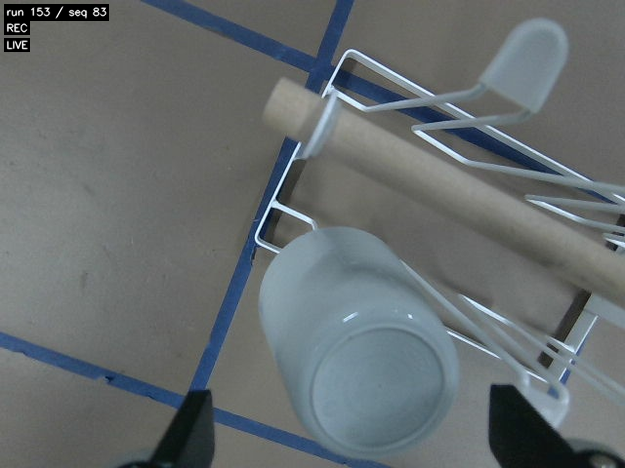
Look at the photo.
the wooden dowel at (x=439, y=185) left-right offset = right by 2.1 centimetres
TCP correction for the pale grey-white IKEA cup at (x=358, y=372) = right by 0.2 centimetres; up by 1.7 centimetres
